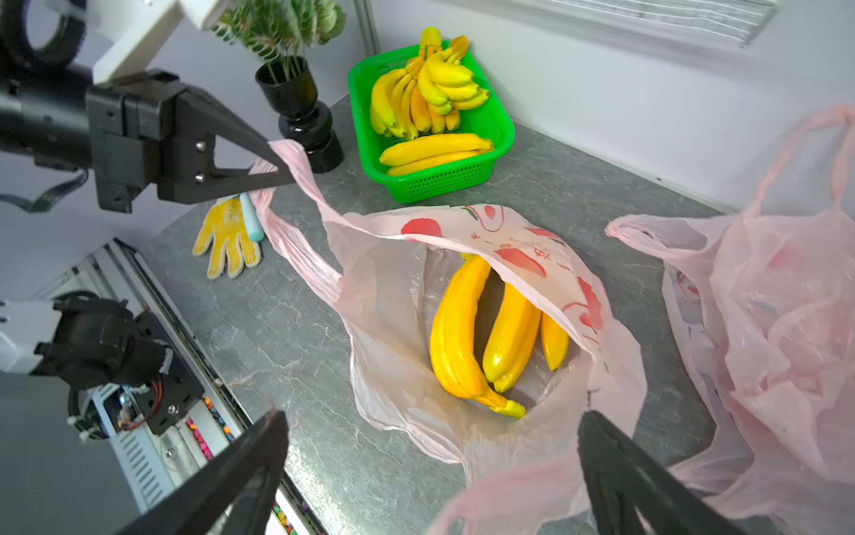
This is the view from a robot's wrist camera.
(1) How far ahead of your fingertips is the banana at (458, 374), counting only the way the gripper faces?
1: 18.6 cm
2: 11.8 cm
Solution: 1
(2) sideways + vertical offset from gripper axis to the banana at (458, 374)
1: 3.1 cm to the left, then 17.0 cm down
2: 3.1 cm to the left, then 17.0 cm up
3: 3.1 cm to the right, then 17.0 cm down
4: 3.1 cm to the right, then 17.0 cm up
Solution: 3
